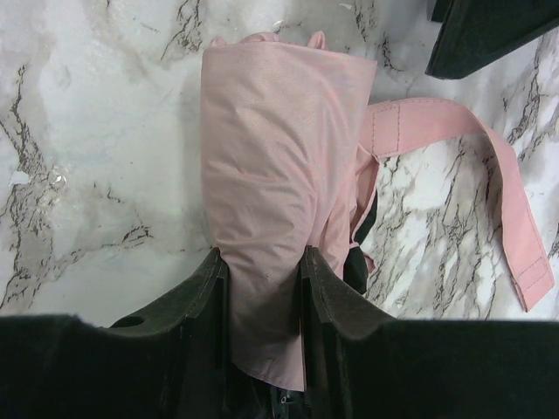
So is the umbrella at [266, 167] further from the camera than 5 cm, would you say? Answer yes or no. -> yes
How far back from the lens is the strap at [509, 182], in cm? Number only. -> 20.1
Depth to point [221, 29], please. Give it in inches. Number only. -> 6.0
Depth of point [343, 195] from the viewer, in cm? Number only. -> 14.2
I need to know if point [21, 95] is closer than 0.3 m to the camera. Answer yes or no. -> yes
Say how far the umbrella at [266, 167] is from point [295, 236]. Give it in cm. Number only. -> 2.7
